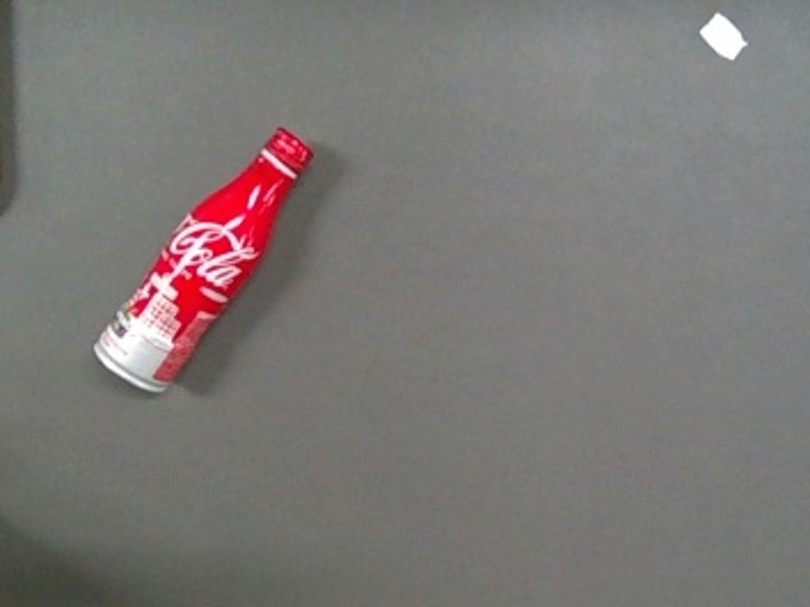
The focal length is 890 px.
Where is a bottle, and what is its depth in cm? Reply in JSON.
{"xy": [209, 259], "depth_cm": 54.3}
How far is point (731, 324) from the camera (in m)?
0.605
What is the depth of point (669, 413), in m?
0.613
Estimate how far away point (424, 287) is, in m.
0.597
